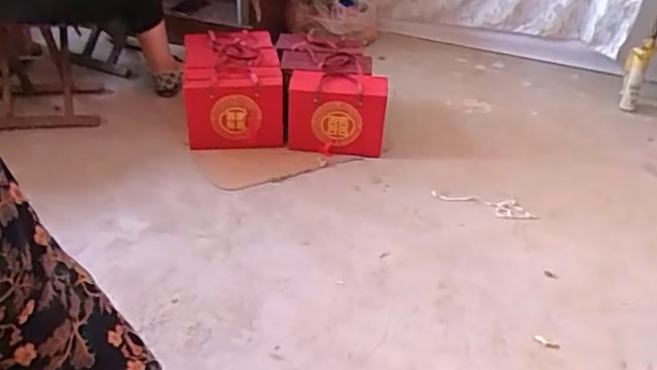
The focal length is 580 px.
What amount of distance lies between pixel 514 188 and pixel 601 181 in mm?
245

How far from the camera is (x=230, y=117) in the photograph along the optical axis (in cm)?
151.9

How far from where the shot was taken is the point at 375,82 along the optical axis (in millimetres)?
1536

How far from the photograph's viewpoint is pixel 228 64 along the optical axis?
157.7 centimetres

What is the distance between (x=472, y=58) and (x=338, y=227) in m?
1.101

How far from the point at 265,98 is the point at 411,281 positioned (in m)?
0.627

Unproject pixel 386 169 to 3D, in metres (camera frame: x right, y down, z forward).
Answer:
(0.155, -0.041, 1.539)

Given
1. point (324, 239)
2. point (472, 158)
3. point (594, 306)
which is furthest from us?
point (472, 158)

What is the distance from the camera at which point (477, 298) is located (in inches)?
46.25

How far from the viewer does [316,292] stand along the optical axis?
1171mm

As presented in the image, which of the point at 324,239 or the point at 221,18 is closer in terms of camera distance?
the point at 324,239

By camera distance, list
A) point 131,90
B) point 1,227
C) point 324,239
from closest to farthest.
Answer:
point 1,227 < point 324,239 < point 131,90

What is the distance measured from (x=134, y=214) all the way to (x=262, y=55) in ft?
1.850

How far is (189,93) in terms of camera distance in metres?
1.495

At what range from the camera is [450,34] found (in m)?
2.210

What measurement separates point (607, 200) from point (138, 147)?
1247 millimetres

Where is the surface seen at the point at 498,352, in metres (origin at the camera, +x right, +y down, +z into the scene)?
(0.313, 0.308, 1.069)

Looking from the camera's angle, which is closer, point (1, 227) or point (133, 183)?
point (1, 227)

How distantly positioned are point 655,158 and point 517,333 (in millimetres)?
884

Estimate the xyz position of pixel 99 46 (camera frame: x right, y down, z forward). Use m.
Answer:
(-0.794, -0.480, 2.024)

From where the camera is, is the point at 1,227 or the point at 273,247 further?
the point at 273,247

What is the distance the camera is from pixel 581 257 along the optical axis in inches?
51.38

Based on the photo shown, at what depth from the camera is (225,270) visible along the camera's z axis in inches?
47.21
